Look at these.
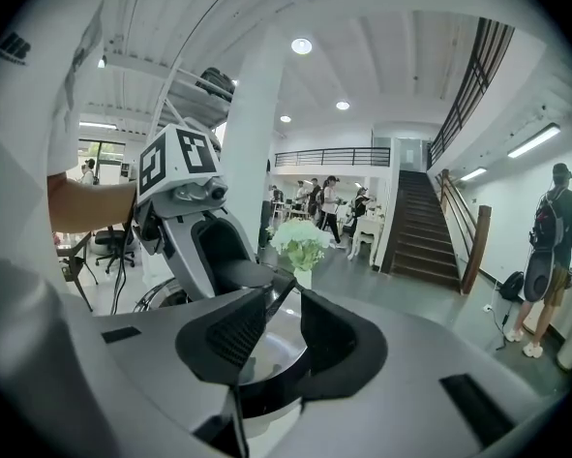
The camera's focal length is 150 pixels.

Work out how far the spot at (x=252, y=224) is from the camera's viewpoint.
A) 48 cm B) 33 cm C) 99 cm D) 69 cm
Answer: C
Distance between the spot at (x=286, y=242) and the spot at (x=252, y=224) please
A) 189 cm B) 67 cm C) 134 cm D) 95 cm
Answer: B
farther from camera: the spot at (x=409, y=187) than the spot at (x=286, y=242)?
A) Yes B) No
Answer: A
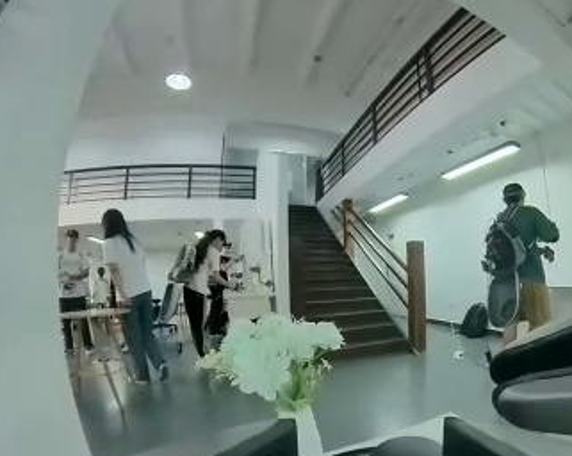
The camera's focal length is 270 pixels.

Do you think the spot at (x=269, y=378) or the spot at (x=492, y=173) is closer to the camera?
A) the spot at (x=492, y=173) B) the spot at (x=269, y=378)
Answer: B
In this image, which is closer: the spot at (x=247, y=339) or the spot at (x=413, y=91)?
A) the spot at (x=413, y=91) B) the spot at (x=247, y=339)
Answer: B
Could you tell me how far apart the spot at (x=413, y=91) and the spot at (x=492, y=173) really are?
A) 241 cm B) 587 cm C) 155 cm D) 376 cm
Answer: C
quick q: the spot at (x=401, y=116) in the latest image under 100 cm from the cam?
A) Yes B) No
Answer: B
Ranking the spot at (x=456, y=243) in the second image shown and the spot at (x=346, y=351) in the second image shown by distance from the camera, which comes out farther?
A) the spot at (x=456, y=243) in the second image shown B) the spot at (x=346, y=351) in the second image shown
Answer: A
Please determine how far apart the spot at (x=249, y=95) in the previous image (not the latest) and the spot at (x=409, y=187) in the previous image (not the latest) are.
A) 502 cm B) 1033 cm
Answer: A
